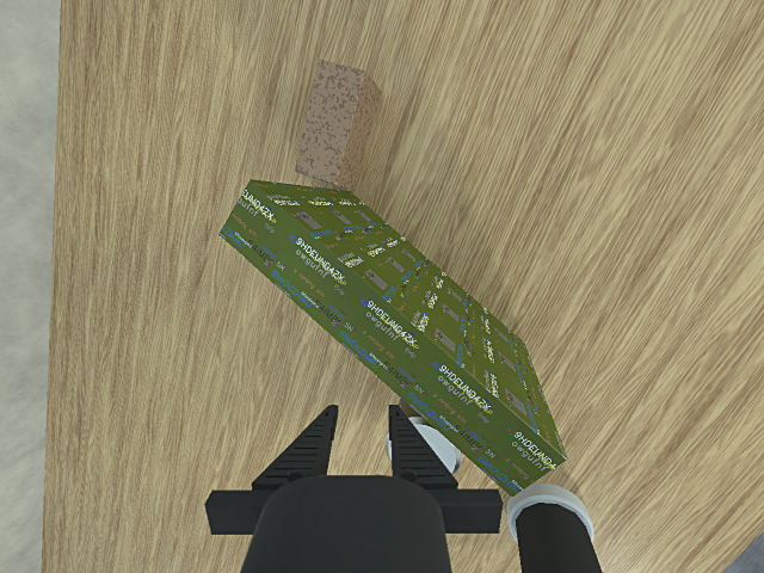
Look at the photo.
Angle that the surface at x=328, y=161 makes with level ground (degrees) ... 0
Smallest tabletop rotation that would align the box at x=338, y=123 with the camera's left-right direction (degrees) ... 72
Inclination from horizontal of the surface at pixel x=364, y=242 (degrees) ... 90
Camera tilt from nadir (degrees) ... 20
